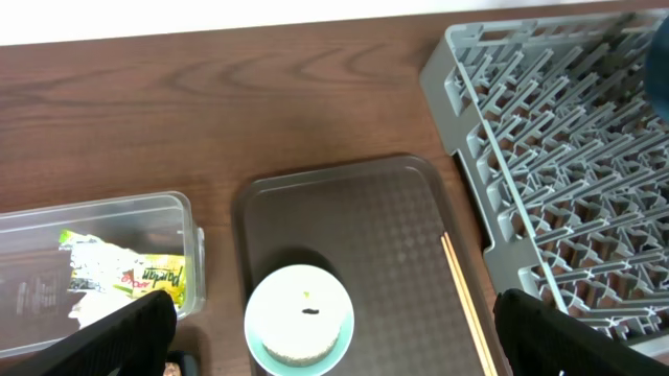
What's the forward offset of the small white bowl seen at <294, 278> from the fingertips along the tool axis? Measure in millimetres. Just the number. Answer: 245
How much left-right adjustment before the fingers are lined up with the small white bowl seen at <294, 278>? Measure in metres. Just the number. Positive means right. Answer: -0.05
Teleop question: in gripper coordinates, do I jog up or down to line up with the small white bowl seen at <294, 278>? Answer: down
